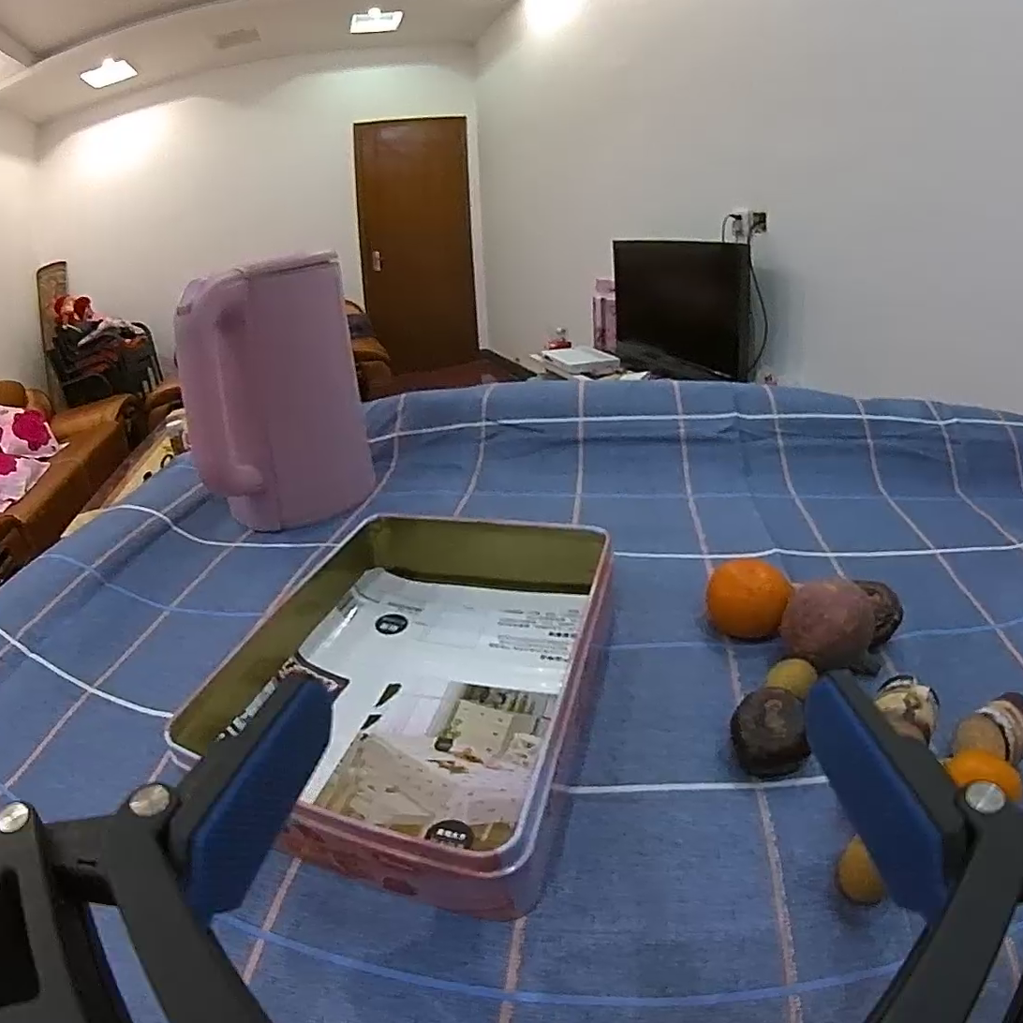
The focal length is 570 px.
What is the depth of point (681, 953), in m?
0.145
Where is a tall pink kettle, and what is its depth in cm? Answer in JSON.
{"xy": [261, 335], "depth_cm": 36.6}
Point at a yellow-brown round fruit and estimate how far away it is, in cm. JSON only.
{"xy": [793, 674], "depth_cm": 23.8}
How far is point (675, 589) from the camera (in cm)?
33.7
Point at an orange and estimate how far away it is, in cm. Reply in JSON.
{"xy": [746, 589], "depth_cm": 28.4}
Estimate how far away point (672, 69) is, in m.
1.694
